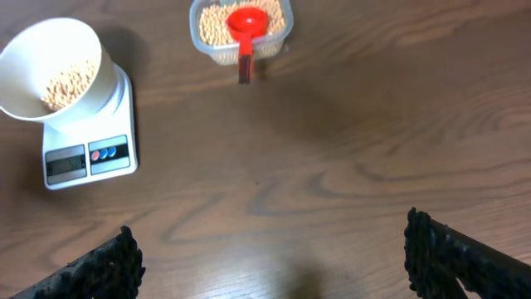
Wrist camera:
The end effector points straight at the scoop located at (247,20) after shifting 2.7 cm left and 7.9 cm up.
Along the tool axis, the scale located at (89,153) sits beyond the tool tip by 31.7 cm.
Seen from the wrist camera, the scale located at (89,153) is offset from the fingertips by 28.4 cm left.
